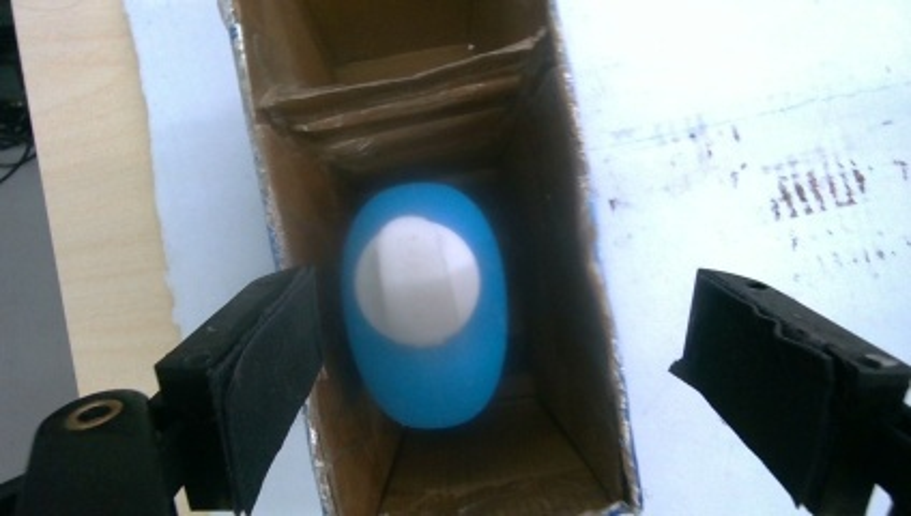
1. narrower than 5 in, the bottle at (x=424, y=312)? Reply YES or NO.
YES
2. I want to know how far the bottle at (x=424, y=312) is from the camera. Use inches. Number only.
5.4
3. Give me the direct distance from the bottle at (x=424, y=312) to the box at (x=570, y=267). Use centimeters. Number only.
6.3
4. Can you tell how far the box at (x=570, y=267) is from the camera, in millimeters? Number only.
171
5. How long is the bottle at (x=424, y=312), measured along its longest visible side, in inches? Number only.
3.2
